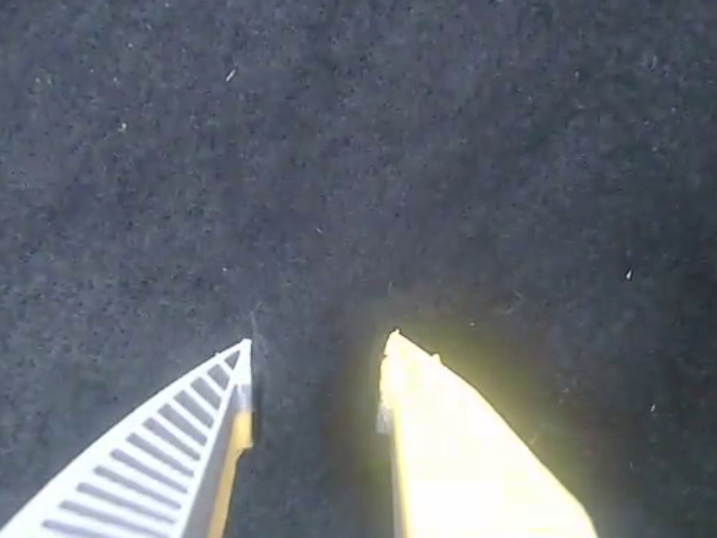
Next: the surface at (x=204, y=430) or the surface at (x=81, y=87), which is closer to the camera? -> The surface at (x=204, y=430).
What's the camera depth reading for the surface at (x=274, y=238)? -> 15.3 centimeters.
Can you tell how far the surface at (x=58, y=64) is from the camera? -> 15.4 centimeters.
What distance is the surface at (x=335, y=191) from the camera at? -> 15.4 centimeters.
